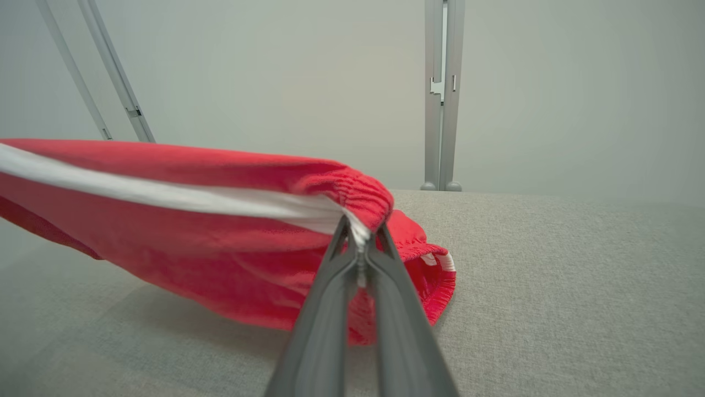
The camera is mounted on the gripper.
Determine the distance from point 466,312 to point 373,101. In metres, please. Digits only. 0.565
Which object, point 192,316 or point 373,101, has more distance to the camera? point 373,101
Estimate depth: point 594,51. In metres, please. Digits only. 0.503
